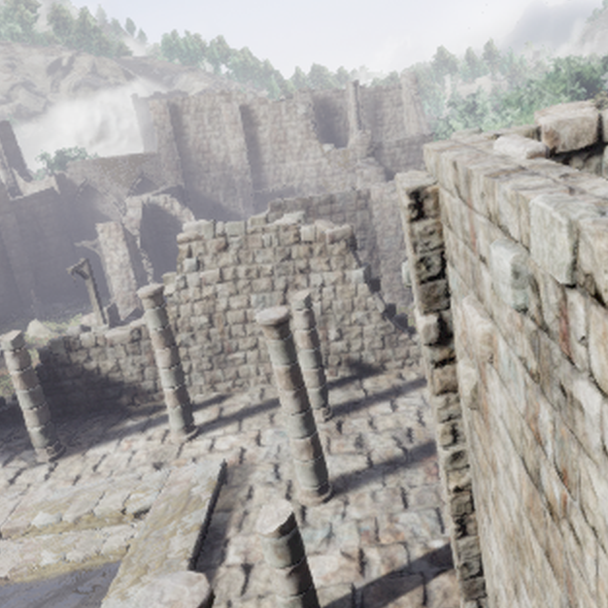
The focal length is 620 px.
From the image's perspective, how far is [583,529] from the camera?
310 centimetres

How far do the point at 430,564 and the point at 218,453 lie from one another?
6.52m

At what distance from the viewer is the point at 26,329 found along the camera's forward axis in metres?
40.5

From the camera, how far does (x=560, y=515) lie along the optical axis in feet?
11.5

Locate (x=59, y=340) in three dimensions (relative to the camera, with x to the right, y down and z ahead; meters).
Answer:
(-6.68, 1.06, 18.46)

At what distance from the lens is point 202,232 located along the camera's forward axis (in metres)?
17.4

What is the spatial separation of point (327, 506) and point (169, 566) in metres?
3.08

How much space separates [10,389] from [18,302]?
19.4m

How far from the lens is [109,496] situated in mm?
13762

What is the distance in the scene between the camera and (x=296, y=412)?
11.9 metres

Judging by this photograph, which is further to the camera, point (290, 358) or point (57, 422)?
point (57, 422)

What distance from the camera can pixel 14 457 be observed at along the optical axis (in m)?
17.2

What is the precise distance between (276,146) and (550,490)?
46074 mm

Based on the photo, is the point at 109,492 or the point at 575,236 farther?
the point at 109,492

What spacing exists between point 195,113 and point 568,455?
47459mm

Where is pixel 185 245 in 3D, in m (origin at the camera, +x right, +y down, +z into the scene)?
(-3.11, -1.56, 17.58)

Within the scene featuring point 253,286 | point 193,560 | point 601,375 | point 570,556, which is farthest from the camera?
point 253,286

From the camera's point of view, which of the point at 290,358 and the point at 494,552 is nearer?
the point at 494,552

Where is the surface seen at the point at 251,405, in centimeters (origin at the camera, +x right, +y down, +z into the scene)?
(-135, 279, 1736)

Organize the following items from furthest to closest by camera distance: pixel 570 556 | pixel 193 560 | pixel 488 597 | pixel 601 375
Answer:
pixel 193 560 > pixel 488 597 > pixel 570 556 > pixel 601 375

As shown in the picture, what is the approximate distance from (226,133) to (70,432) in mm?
33344

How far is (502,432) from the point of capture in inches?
195

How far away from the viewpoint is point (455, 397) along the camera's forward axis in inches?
289
